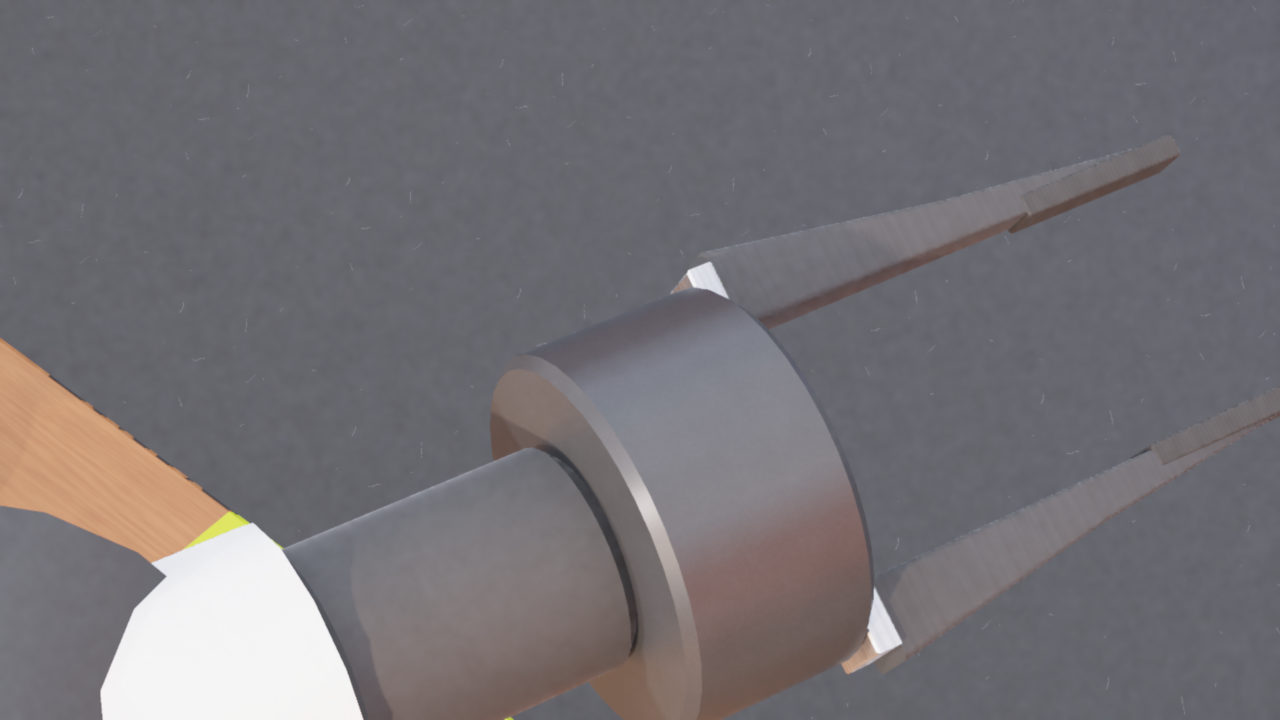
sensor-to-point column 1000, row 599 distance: 1.72m
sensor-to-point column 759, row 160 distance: 1.96m
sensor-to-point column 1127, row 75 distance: 2.02m
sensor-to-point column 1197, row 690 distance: 1.68m
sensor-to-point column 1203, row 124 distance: 1.99m
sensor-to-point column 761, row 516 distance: 0.53m
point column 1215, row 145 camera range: 1.98m
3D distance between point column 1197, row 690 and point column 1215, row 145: 0.46m
